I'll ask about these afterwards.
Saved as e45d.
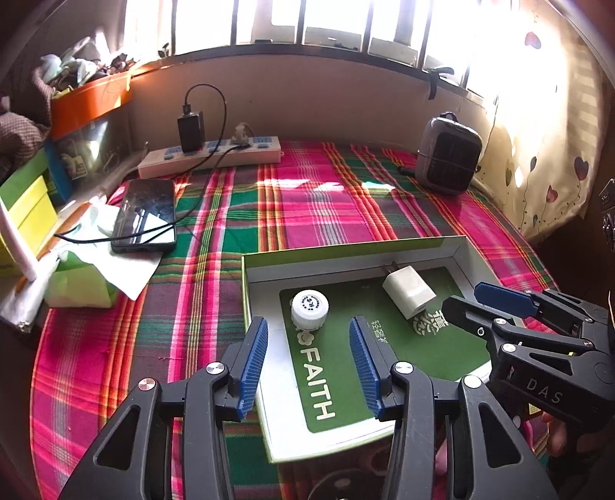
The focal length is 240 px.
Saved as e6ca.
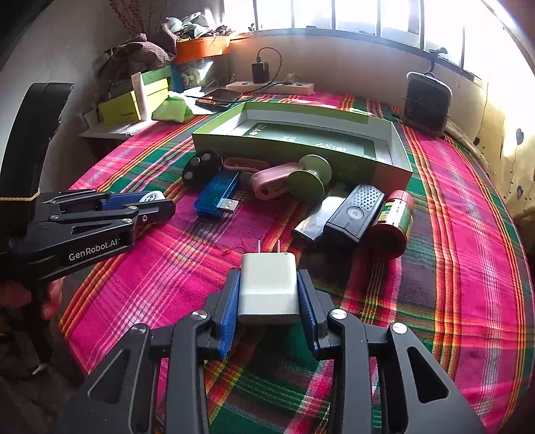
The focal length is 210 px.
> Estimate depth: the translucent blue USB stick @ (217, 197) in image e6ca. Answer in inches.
The distance from the camera to the translucent blue USB stick @ (217, 197) in image e6ca is 6.6 inches.
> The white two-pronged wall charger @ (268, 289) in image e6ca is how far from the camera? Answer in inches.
Relative to the camera, the white two-pronged wall charger @ (268, 289) in image e6ca sits at a depth of 4.1 inches.
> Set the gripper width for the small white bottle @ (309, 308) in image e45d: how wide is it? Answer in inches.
The real width of the small white bottle @ (309, 308) in image e45d is roughly 1.2 inches.
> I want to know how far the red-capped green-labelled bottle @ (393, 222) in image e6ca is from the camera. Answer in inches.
The estimated depth of the red-capped green-labelled bottle @ (393, 222) in image e6ca from the camera is 4.6 inches.
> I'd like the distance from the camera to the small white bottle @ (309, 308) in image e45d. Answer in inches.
Relative to the camera, the small white bottle @ (309, 308) in image e45d sits at a depth of 6.6 inches.
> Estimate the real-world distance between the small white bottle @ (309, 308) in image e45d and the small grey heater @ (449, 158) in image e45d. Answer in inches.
In the real scene, the small white bottle @ (309, 308) in image e45d and the small grey heater @ (449, 158) in image e45d are separated by 13.7 inches, point to point.
